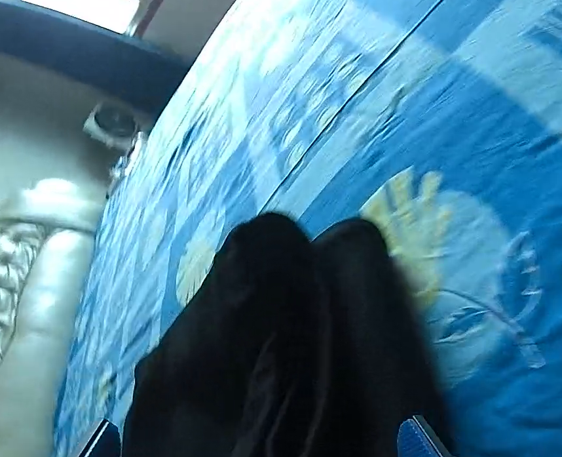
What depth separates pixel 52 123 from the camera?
2.60m

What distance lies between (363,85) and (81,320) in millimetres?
1321

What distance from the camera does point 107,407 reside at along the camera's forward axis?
61.8 cm

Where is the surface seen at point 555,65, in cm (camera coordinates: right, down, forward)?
(14.1, -9.4, 16.2)

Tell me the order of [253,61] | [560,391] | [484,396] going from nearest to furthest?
[560,391] < [484,396] < [253,61]

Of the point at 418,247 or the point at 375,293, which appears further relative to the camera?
the point at 418,247

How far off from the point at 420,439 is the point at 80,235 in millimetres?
1890

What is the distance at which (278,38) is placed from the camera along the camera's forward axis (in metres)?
0.61

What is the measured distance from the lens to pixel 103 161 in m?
2.59

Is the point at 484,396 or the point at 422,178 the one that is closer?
the point at 484,396

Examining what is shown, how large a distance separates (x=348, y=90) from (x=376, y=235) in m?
0.19

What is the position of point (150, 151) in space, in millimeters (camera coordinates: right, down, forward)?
(-464, -296, 1396)

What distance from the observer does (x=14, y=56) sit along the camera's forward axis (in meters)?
2.44

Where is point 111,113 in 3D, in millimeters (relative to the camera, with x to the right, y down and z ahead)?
(-1208, -893, 2691)

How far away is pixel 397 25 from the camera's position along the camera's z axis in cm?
31.1

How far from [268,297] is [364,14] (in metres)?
0.34

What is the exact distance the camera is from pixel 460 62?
22.7 cm

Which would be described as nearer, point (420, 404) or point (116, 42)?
point (420, 404)

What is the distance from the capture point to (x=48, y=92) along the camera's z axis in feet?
8.85

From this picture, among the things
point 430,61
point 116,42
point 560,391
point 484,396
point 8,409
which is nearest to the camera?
point 560,391

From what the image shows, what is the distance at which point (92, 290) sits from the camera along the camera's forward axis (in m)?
1.31

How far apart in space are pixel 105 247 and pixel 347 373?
4.826ft

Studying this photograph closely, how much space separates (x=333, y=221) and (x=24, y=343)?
1421 mm
